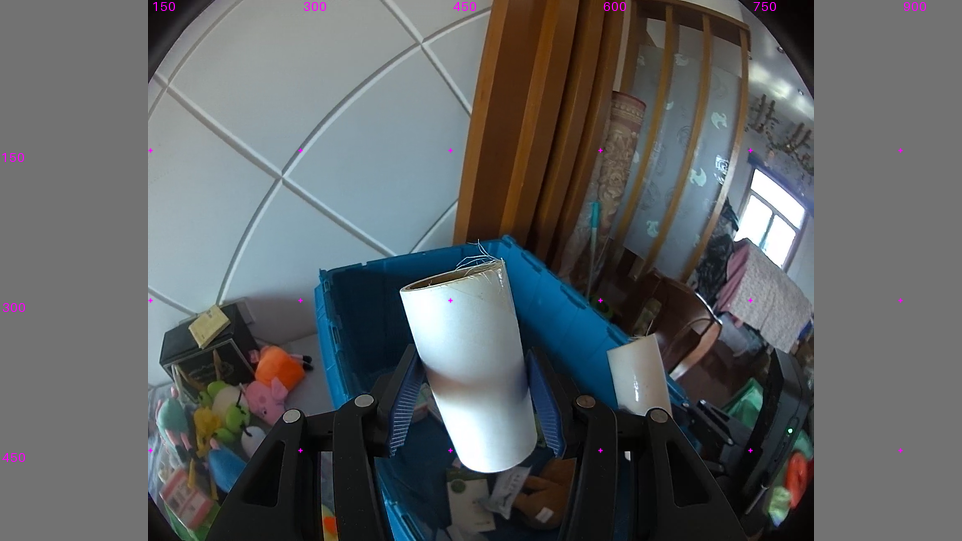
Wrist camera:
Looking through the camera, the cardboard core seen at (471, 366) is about 99 mm away.
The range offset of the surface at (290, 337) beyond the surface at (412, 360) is 490 mm.
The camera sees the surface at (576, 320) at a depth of 436 mm.
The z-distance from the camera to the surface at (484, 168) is 575 mm.
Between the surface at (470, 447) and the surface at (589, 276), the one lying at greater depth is the surface at (589, 276).
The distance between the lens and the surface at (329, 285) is 362 mm.
